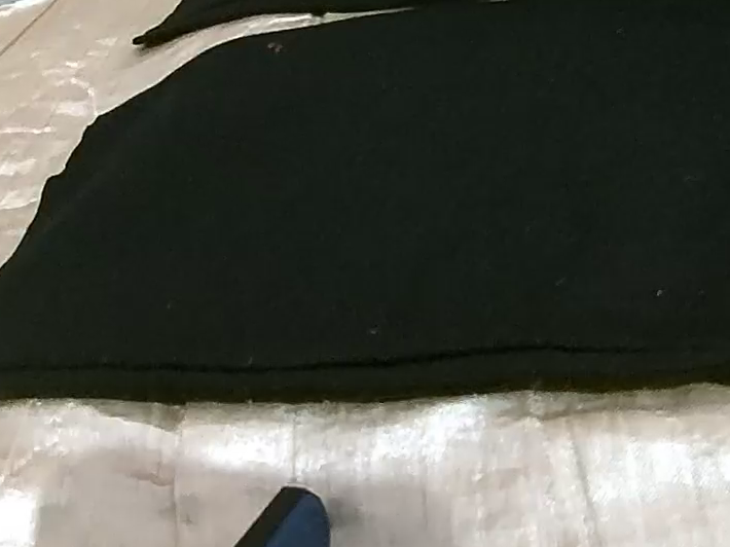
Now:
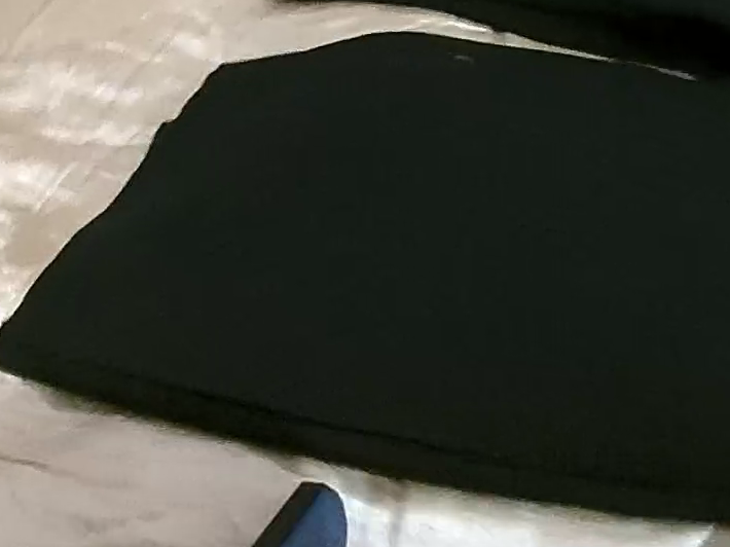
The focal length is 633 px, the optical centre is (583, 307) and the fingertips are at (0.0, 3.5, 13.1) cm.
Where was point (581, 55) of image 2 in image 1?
[391, 10]
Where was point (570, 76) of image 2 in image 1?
[385, 32]
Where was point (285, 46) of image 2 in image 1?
[143, 85]
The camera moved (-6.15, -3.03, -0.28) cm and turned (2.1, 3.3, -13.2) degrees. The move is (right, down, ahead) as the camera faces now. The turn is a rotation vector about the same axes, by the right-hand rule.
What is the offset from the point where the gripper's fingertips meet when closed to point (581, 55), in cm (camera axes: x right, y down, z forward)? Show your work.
In image 1: (391, 10)
Lens distortion: too large to triangulate
Depth by eye ≈ 24.3 cm
Right of the camera ≈ -0.1 cm
Down from the camera ≈ -10.3 cm
Offset = (right, down, depth) - fingertips = (-0.1, -10.3, 24.3) - (0.0, 3.5, 13.1) = (-0.1, -13.8, 11.2) cm
Is that point where the fingertips would close? no
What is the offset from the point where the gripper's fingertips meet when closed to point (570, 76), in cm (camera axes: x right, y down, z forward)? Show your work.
In image 1: (385, 32)
Lens distortion: too large to triangulate
Depth by eye ≈ 21.7 cm
Right of the camera ≈ -0.5 cm
Down from the camera ≈ -8.3 cm
Offset = (right, down, depth) - fingertips = (-0.5, -8.3, 21.7) - (0.0, 3.5, 13.1) = (-0.5, -11.8, 8.6) cm
Is that point where the fingertips would close? no
